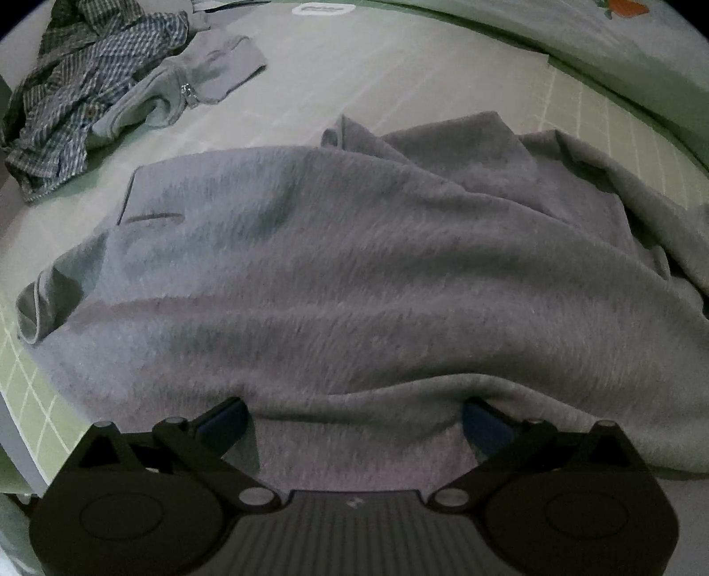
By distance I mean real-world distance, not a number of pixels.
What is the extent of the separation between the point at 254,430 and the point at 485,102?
1.007ft

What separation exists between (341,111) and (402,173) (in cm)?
10.9

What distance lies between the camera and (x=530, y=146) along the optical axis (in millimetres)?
186

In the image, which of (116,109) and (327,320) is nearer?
(327,320)

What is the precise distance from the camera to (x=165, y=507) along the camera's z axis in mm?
51

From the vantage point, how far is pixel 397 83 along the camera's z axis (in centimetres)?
23.8

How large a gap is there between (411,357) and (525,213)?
100mm

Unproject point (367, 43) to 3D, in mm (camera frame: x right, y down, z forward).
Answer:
(14, -313, 271)

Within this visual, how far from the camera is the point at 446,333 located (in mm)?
136

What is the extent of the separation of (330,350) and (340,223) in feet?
0.228

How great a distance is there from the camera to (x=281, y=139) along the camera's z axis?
8.46 inches

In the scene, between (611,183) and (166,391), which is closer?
(166,391)

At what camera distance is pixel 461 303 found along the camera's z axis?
0.469 feet

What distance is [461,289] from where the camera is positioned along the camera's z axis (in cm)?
14.9

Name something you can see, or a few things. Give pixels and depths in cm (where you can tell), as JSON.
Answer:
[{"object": "green checked bed sheet", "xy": [27, 398]}, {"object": "crumpled checked shirt", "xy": [75, 87]}, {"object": "grey trousers", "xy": [354, 284], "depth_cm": 15.6}, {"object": "small grey garment", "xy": [195, 84], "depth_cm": 24.1}]

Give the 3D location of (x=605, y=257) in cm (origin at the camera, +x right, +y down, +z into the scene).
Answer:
(14.1, -3.7, 14.3)

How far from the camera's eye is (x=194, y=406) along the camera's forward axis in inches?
5.36

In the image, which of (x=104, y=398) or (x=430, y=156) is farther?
(x=430, y=156)
